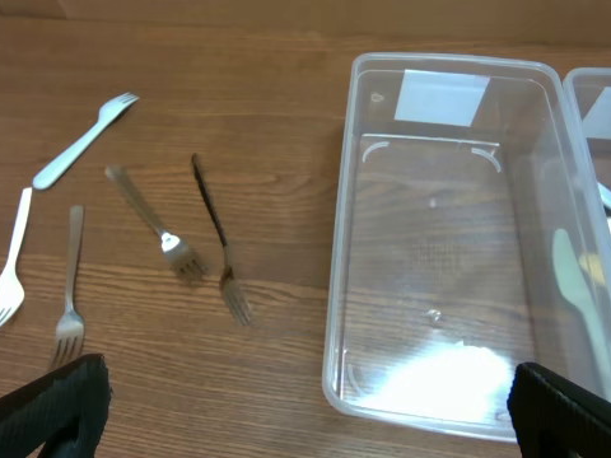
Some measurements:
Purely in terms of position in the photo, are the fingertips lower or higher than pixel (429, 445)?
The fingertips are higher in the photo.

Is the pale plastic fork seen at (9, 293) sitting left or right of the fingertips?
Confirmed: left.

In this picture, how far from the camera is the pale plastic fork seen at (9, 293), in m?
Roughly 0.374 m.

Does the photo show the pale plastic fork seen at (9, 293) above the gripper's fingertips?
Yes.

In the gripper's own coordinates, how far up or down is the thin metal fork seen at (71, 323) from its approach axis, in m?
Go 0.160 m down.

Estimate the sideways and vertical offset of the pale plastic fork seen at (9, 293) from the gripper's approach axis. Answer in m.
Go 0.276 m left and 0.144 m down.

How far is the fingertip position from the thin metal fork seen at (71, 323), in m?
It measures 0.341 m.

